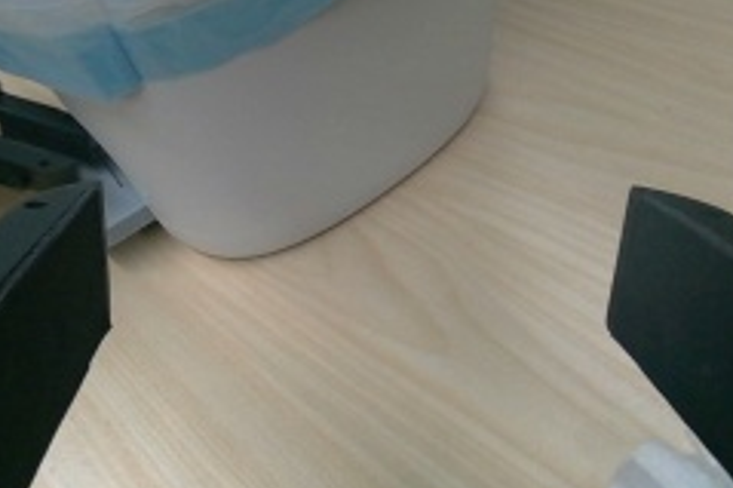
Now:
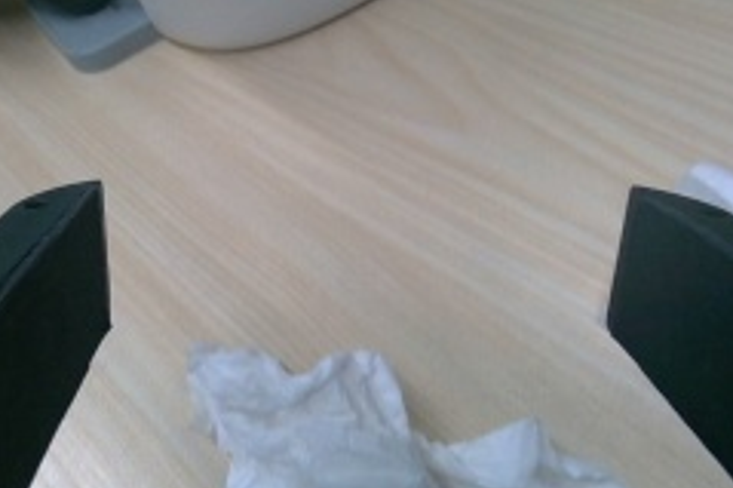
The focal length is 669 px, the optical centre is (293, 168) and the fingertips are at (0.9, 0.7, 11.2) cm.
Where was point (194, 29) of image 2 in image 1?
[209, 238]
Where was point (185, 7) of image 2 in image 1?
[198, 226]
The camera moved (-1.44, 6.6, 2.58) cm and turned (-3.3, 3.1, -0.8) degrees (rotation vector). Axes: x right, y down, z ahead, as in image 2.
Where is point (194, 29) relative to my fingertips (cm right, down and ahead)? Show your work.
In image 1: (209, 238)
Lens distortion: small
Without the rotation = (209, 238) rotated by (3.3, -3.1, 0.8) degrees = (172, 198)
Shift in y = 198 - 29 = 169 px
Pixels from centre = 198 - 168 = 30 px
Depth = (focal length * move down - pixels from centre * move ahead) / shift = (669 * 6.6 - 30 * 2.58) / 169 = (4415.4 - 77.4) / 169 = 4338 / 169 = 25.7 cm
Right of the camera = (x - centre x) * depth / focal length = (194 - 293) * 25.7 / 669 = -3.8 cm
Down from the camera = (y - centre y) * depth / focal length = (29 - 168) * 25.7 / 669 = -5.3 cm
Offset = (right, down, depth) - fingertips = (-3.8, -5.3, 25.7) - (0.9, 0.7, 11.2) = (-4.7, -6.0, 14.5) cm
Between the fingers? no
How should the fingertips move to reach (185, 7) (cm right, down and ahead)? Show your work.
In image 1: (198, 226)
Lens distortion: small
Without the rotation = (198, 226) rotated by (3.3, -3.1, 0.8) degrees = (161, 186)
Shift in y = 186 - 7 = 179 px
Pixels from centre = 186 - 168 = 18 px
Depth = (focal length * move down - pixels from centre * move ahead) / shift = (669 * 6.6 - 18 * 2.58) / 179 = (4415.4 - 46.44) / 179 = 4368.96 / 179 = 24.4 cm
Right of the camera = (x - centre x) * depth / focal length = (185 - 293) * 24.4 / 669 = -3.9 cm
Down from the camera = (y - centre y) * depth / focal length = (7 - 168) * 24.4 / 669 = -5.9 cm
Offset = (right, down, depth) - fingertips = (-3.9, -5.9, 24.4) - (0.9, 0.7, 11.2) = (-4.8, -6.6, 13.2) cm
Between the fingers? no
